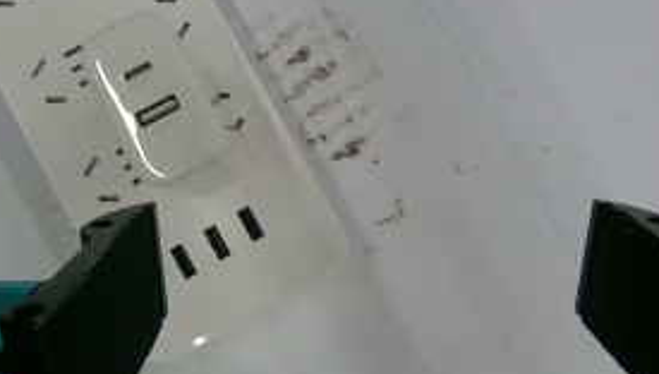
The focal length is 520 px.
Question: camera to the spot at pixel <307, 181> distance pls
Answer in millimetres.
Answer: About 192 mm

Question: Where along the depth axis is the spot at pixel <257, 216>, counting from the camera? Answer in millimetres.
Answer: About 190 mm

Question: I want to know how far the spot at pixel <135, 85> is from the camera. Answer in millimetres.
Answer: About 130 mm

